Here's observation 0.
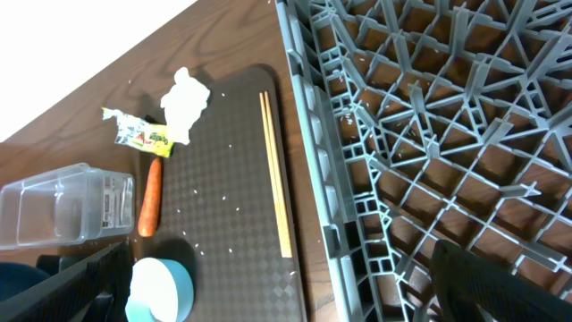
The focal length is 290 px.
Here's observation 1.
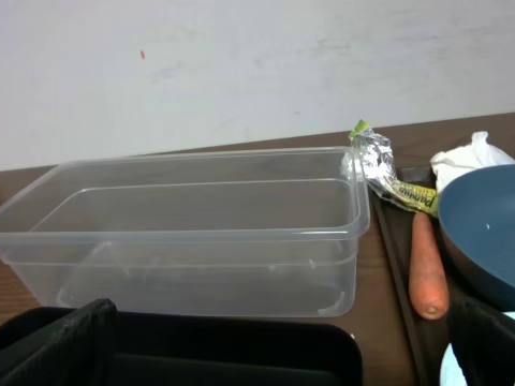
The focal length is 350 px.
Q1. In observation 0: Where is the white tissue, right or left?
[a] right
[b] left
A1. b

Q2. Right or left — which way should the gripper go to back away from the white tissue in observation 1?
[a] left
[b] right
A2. a

